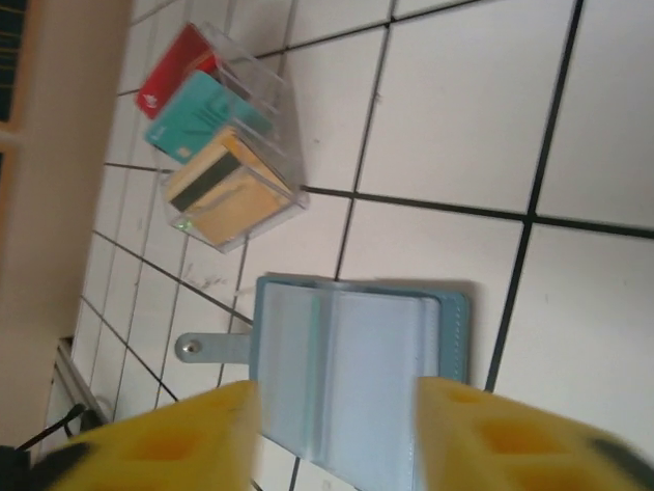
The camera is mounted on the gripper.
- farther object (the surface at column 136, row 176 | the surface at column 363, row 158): the surface at column 136, row 176
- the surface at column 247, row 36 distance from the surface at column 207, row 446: 35.2 centimetres
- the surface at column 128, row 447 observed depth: 6.3 centimetres
